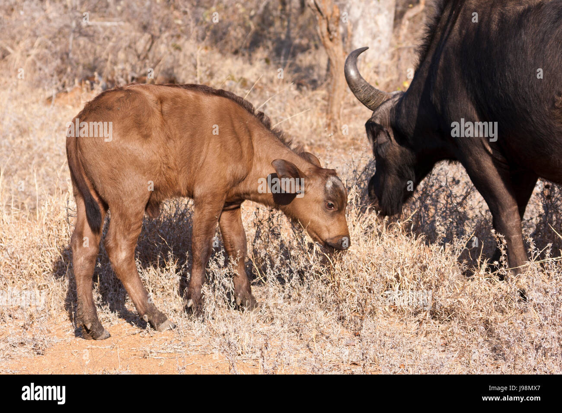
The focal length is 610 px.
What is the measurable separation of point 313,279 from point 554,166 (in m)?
2.27

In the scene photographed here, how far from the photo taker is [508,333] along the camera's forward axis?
4.63 metres

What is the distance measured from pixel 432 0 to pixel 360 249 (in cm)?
252

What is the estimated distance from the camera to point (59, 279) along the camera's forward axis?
6.11m

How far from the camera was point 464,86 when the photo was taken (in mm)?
5266

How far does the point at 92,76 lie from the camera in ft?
41.7

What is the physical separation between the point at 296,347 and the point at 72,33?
33.1ft

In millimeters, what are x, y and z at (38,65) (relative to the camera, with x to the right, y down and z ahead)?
(-4846, -2814, 12250)

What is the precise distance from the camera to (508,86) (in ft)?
16.1

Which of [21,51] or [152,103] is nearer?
[152,103]

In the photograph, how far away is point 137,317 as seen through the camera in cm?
567

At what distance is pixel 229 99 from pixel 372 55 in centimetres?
853

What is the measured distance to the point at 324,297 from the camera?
5.59 meters

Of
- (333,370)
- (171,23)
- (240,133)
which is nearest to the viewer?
(333,370)

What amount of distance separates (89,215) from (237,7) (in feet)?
38.4

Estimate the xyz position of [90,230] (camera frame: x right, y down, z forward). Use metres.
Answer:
(-1.61, 0.21, 5.18)

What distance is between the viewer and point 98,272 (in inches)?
246

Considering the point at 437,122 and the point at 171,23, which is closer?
the point at 437,122

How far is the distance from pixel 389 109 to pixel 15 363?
4280mm

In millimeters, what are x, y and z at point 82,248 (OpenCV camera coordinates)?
(-1661, 353, 5133)

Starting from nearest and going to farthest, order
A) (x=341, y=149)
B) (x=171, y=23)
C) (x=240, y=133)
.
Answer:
(x=240, y=133), (x=341, y=149), (x=171, y=23)

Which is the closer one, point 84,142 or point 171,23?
point 84,142
